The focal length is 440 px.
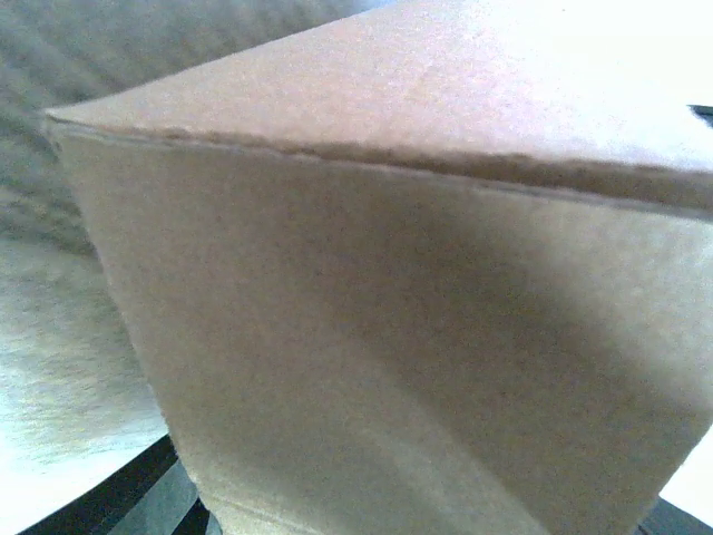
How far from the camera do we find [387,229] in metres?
0.042

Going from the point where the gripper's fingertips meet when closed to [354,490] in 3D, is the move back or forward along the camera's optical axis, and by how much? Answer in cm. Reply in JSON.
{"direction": "back", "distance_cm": 3.1}

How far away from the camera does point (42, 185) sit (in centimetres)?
11.9

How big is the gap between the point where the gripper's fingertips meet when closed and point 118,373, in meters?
0.108

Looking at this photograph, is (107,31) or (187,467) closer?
(187,467)

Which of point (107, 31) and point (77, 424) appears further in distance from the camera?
point (77, 424)

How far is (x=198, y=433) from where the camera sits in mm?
65

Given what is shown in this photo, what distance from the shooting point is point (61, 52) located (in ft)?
0.378

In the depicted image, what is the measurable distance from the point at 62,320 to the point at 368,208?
0.133 metres

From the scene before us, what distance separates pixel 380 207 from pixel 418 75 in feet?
0.103

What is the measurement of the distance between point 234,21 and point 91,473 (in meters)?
0.175

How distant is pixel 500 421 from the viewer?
50 millimetres

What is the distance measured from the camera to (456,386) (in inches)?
1.93

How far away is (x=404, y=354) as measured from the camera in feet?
0.160

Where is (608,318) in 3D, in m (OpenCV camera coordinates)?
(0.024, 0.005, 0.042)

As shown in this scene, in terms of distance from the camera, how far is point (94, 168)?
45mm

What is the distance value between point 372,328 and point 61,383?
0.136 meters

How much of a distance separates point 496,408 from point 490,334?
0.033ft

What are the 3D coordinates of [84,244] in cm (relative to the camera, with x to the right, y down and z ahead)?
(-8.6, -0.8, 13.4)

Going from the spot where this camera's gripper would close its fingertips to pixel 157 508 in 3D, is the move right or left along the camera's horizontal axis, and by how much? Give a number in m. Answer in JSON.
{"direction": "left", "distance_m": 0.028}

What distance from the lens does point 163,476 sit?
0.064m

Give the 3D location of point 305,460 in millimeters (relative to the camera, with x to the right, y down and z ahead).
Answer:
(-8, 27, 63)

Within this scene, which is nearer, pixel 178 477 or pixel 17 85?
pixel 178 477

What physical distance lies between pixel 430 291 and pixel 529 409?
0.059 ft

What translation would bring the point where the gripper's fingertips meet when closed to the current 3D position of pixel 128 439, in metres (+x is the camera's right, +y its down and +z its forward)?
(-0.091, 0.031, 0.073)

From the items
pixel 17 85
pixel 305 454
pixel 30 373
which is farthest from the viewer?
pixel 30 373

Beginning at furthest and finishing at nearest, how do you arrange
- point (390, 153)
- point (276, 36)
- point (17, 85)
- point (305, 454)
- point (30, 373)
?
point (276, 36) → point (30, 373) → point (17, 85) → point (305, 454) → point (390, 153)
